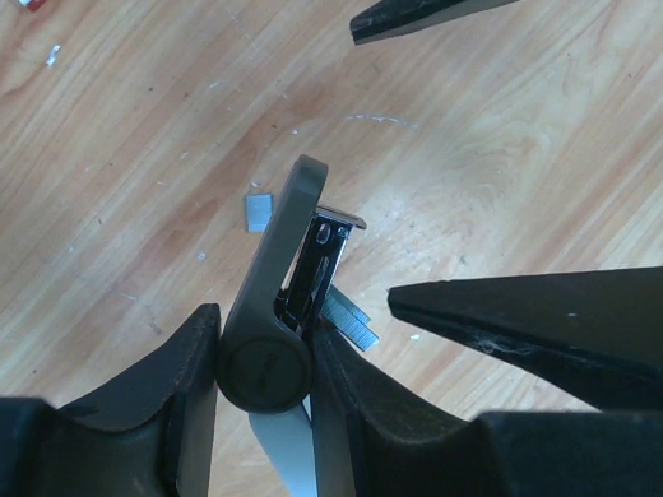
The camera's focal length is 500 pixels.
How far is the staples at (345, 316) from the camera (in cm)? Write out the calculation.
Actual span ≈ 1.9 cm
Endpoints: (325, 298), (375, 342)
Span in the image = sqrt((375 - 325)^2 + (342 - 298)^2) = 67 px
Distance from the camera = focal length * actual span / span in the image = 500 * 1.9 / 67 = 14.2 cm
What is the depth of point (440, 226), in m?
0.238
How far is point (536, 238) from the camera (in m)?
0.246
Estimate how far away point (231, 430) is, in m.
0.238
